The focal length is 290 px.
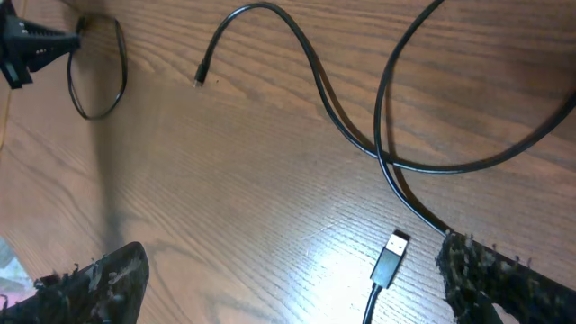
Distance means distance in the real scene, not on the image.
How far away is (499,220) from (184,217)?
0.972 ft

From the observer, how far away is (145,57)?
1.262ft

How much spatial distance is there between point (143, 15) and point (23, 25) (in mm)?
171

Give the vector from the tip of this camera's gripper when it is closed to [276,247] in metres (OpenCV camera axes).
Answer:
(-0.008, 0.045, 0.174)

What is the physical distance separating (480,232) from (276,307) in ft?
0.587

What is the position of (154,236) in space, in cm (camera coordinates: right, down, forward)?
(-16.4, 9.5, 36.3)

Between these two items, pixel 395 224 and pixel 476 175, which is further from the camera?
pixel 395 224

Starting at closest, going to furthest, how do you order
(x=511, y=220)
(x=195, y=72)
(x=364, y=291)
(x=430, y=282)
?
(x=511, y=220) → (x=430, y=282) → (x=364, y=291) → (x=195, y=72)

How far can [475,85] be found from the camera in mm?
191

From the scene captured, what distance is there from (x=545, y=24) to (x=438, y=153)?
0.095 meters

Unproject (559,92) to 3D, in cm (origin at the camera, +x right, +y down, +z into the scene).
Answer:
(16.1, -4.0, 17.0)

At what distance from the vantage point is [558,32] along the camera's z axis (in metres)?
0.171

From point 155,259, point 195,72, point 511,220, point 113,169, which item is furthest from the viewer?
point 113,169

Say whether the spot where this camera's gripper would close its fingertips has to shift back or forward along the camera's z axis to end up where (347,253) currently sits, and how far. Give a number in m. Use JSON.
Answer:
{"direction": "forward", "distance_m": 0.139}

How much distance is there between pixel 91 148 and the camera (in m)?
0.454

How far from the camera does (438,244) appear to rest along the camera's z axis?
0.656ft

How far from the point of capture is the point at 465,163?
19.3cm

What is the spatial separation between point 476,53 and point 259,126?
0.181 metres

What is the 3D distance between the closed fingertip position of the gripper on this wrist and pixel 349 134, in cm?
15.4

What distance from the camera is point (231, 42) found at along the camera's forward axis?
1.002 feet

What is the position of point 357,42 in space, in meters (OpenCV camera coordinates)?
(0.058, -0.095, 0.234)

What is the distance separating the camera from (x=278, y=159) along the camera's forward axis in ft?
0.888

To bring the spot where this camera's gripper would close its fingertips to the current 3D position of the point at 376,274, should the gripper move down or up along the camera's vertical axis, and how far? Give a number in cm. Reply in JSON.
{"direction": "down", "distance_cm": 5.0}

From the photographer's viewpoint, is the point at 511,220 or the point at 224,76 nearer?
the point at 511,220

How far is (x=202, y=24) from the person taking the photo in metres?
0.329

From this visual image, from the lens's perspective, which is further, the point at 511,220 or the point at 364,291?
the point at 364,291
